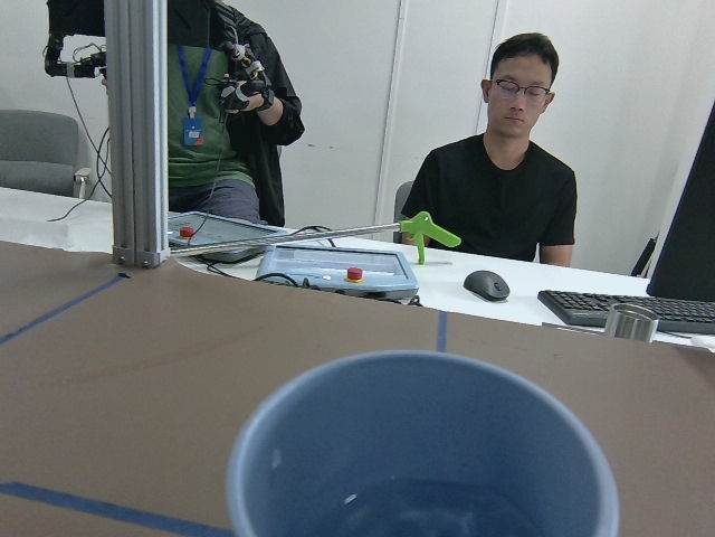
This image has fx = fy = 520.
The camera is separated from point column 428, row 192 by 1.511 m.
Between point column 102, row 518 and point column 465, row 309, the greater distance from the camera belongs to point column 465, row 309.
The camera is separated from point column 610, row 370 by 0.542 m.
The estimated depth of point column 606, row 294 from the camera is 1.070 m.
The scene depth at point column 373, row 25 is 2.352 m.
